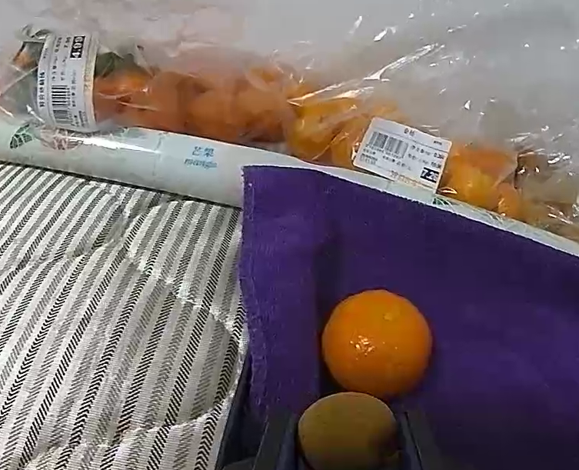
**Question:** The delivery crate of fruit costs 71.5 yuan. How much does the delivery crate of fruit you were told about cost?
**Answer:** 71.5 yuan

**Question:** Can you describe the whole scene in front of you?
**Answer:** I see a round orange citrus fruit on a purple cloth, with a brownish fruit close to me at the bottom of the view. A striped, quilted fabric lies to the left. Along the top are clear bags of orange fruit with white price labels, beside a long pale printed strip.

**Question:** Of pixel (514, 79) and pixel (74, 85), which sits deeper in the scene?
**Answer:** Pixel (514, 79)

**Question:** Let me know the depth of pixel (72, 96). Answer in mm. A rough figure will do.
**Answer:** Around 225mm

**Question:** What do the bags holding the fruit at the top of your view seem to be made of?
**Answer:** They seem to be made of thin, clear plastic.

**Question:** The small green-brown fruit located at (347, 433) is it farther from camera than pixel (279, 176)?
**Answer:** No

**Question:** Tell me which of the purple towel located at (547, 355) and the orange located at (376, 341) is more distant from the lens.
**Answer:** The purple towel

